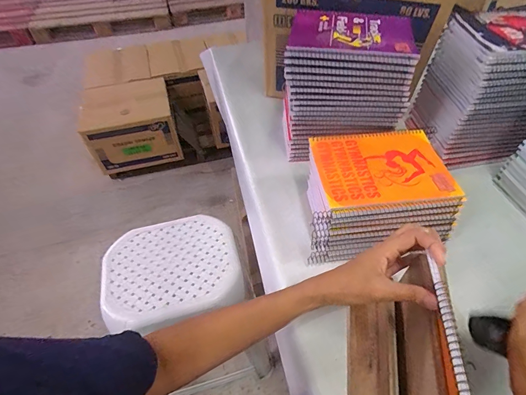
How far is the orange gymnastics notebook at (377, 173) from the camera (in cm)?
51.4
